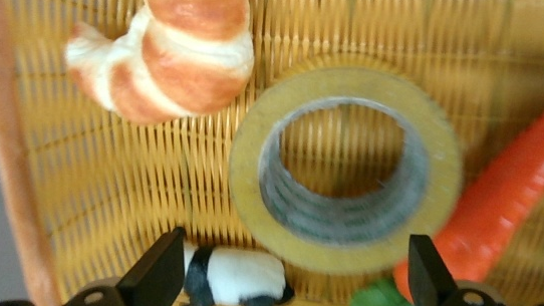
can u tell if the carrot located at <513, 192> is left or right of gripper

For the carrot located at <513, 192>, it's right.

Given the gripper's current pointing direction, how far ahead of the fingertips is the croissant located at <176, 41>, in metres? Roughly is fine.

Roughly 0.02 m.

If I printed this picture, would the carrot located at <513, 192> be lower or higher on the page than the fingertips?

In the picture, the carrot located at <513, 192> appears higher than the fingertips.

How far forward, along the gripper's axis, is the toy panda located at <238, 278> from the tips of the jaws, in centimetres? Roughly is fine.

7 cm ahead.

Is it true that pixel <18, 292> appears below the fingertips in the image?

Yes.

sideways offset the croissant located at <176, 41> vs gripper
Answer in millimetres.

For the croissant located at <176, 41>: 56 mm left.

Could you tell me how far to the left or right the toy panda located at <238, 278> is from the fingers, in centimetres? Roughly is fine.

That's 4 cm left.

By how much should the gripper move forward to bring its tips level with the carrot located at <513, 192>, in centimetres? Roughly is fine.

Roughly 4 cm ahead of the tips.

